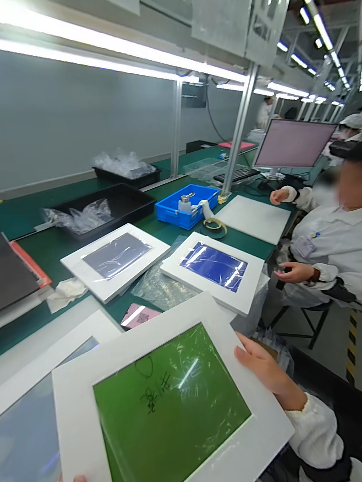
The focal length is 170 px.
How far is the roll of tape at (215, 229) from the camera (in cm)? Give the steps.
Endpoints: (202, 222), (226, 234)
Real span ≈ 12.8 cm
Apparent span = √((226 − 202)² + (234 − 222)²) = 27 px
Distance = focal length × real span ÷ apparent span = 170 × 12.8 ÷ 27 = 80.6 cm
